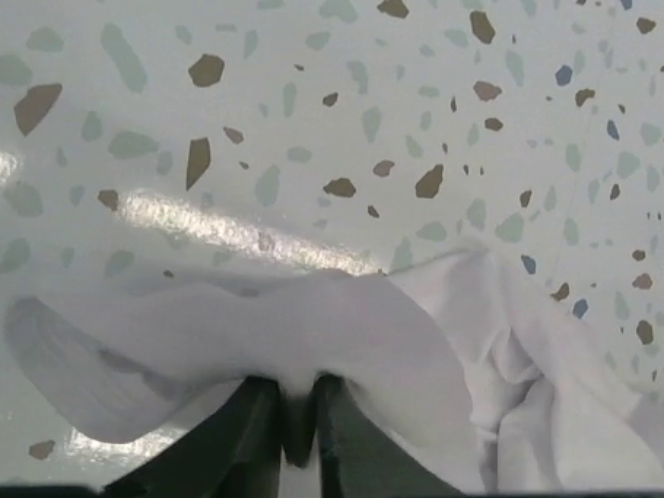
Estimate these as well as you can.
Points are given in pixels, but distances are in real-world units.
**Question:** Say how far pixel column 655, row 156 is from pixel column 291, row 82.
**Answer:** 28.5 cm

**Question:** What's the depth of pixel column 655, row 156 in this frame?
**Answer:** 41.9 cm

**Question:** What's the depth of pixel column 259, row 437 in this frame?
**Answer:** 9.5 cm

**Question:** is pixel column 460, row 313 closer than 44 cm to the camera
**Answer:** yes

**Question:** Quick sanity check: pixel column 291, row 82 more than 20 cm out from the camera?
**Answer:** yes

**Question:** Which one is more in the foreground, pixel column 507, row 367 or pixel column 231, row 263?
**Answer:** pixel column 231, row 263

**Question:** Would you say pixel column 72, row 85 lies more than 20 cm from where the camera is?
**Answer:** yes

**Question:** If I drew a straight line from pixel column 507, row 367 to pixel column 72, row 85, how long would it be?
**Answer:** 28.3 cm

